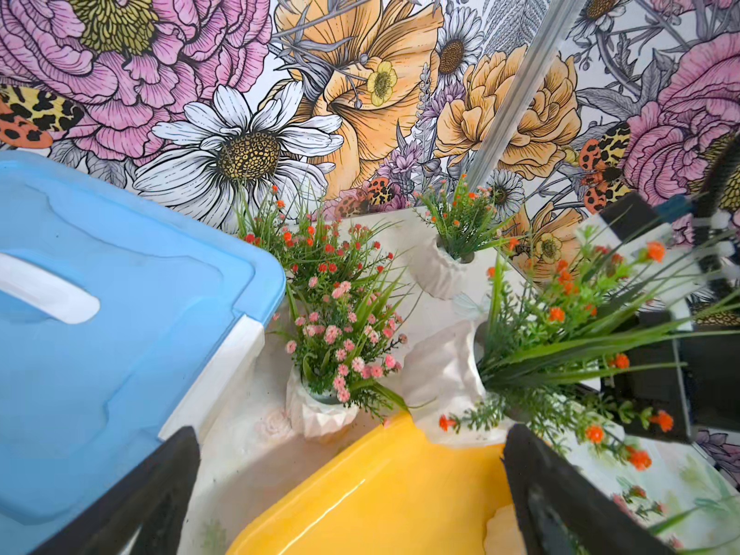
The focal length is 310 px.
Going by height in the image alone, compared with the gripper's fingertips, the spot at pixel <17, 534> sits lower.
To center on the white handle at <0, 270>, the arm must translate left.
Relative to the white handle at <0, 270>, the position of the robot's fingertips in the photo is lower.
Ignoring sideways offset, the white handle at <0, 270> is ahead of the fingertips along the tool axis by 14 cm.
